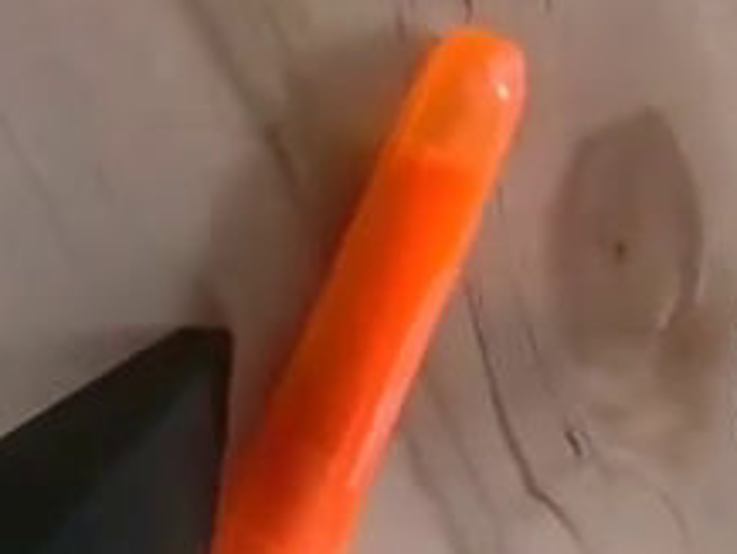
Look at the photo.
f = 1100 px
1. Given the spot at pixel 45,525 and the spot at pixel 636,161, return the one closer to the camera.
The spot at pixel 45,525
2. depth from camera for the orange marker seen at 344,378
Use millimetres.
88 mm
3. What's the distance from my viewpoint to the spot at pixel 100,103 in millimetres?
81 mm
